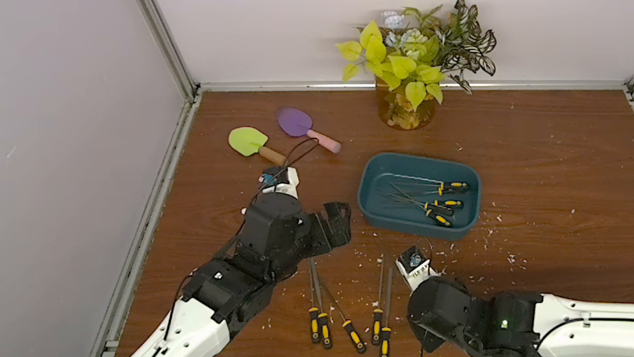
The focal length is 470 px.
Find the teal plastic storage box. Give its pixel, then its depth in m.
(427, 199), 1.009 m
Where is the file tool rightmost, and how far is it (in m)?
(451, 186), 1.010 m
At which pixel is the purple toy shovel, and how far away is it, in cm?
(295, 122), 117.1 cm
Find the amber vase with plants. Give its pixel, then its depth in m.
(406, 93), 0.965 m
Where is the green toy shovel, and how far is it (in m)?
(247, 141), 1.134 m
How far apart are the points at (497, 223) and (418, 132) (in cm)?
29.4
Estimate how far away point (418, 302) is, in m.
0.607
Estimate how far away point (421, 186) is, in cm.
104.3
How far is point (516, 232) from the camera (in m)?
0.973
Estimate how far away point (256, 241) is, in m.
0.582
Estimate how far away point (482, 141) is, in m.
1.133
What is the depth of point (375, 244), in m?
0.964
